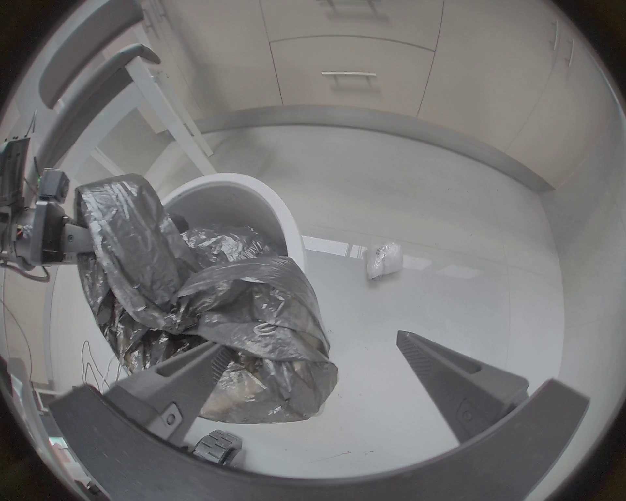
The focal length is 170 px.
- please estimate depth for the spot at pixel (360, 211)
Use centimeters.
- 41.3cm
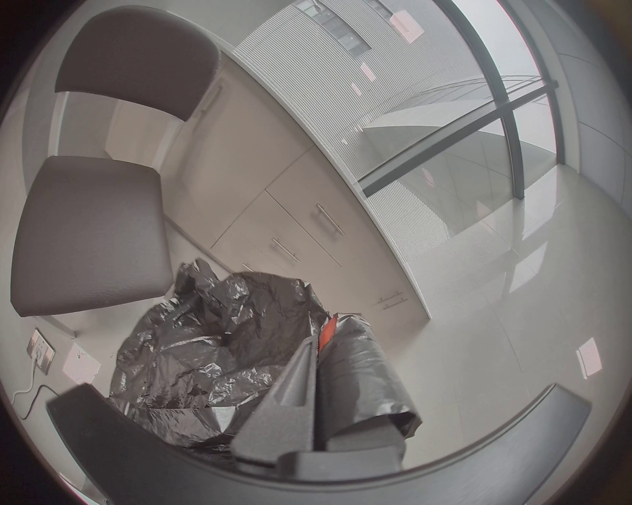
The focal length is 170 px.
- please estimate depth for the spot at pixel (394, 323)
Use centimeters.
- 104.3cm
